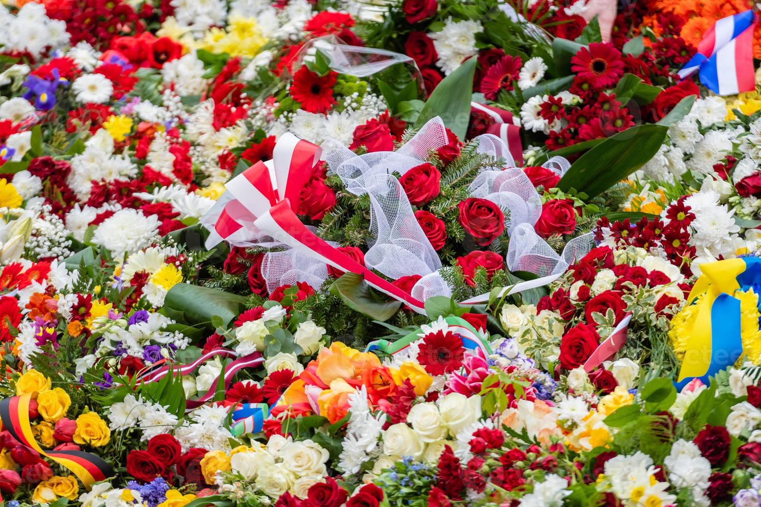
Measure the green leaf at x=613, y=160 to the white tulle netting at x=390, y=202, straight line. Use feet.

1.3 feet

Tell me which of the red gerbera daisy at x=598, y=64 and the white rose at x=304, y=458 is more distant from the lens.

the red gerbera daisy

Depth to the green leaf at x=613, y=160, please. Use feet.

6.3 feet

